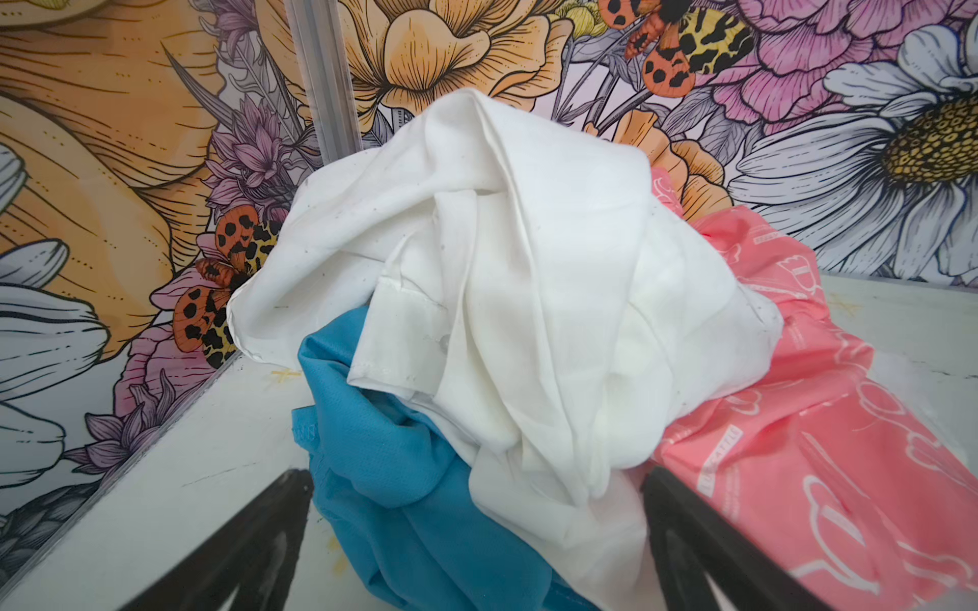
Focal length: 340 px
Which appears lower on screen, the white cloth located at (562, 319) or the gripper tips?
The gripper tips
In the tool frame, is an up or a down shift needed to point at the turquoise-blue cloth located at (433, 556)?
Down
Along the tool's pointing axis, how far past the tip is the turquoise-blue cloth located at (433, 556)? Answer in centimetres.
About 2.4 cm
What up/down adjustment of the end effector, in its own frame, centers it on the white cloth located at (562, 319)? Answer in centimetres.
3.2 cm up
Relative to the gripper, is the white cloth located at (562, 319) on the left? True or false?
False
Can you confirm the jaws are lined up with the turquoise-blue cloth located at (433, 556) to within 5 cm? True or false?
False
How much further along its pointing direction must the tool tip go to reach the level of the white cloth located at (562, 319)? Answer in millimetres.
About 33 mm
